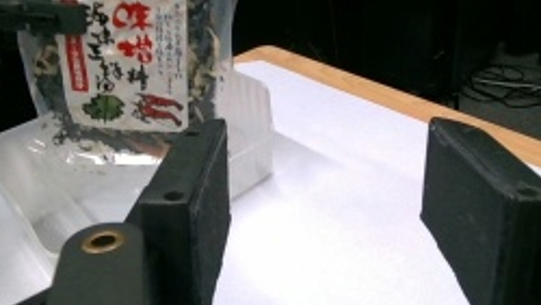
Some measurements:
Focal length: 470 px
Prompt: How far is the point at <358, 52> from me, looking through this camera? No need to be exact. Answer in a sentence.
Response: The point at <358, 52> has a depth from the camera of 186 cm.

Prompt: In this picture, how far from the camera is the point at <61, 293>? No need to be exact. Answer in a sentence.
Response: The distance from the camera to the point at <61, 293> is 6 cm.

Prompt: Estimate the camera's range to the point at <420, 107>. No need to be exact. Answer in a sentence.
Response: In this image, the depth of the point at <420, 107> is roughly 58 cm.

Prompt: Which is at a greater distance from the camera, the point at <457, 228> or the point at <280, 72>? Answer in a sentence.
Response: When the point at <457, 228> and the point at <280, 72> are compared by camera distance, the farther is the point at <280, 72>.

